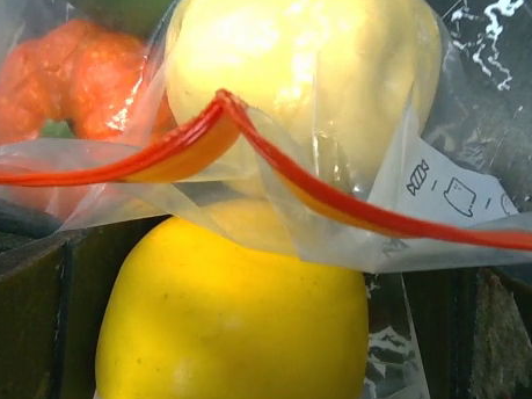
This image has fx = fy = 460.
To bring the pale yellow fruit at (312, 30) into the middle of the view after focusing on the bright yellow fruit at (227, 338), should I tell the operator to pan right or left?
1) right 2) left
1
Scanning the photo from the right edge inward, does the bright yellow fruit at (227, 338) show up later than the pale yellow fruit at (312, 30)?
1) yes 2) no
1
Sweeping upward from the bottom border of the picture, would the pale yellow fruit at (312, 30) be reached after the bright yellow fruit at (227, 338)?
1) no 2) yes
2
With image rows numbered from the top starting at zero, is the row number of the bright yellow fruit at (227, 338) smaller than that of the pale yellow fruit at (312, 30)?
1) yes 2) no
2
